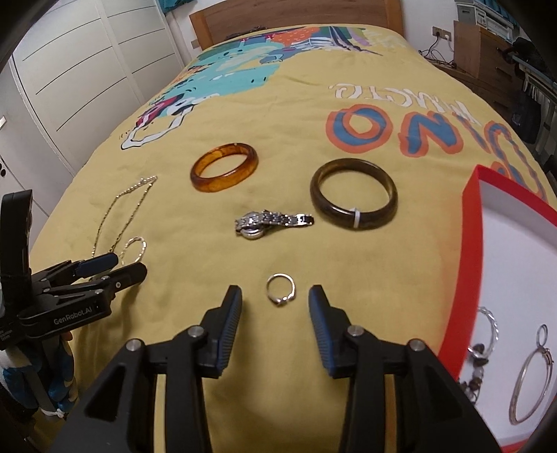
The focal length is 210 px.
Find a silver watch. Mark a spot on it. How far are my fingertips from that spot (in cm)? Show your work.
Where the fingertips would meet: pixel (277, 293), depth ≈ 12.9 cm
Silver watch: pixel (252, 225), depth ≈ 16.5 cm
Ahead = object depth − fingertip depth = 16.5 − 12.9 = 3.6 cm
Right of the fingertips ≈ -1.9 cm
Down from the fingertips ≈ -4.4 cm
Total distance = √(ahead² + right² + down²) = √(3.6² + (-1.9)² + (-4.4)²) = 6.0 cm
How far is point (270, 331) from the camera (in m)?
0.121
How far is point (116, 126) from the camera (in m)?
0.960
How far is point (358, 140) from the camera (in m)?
0.202
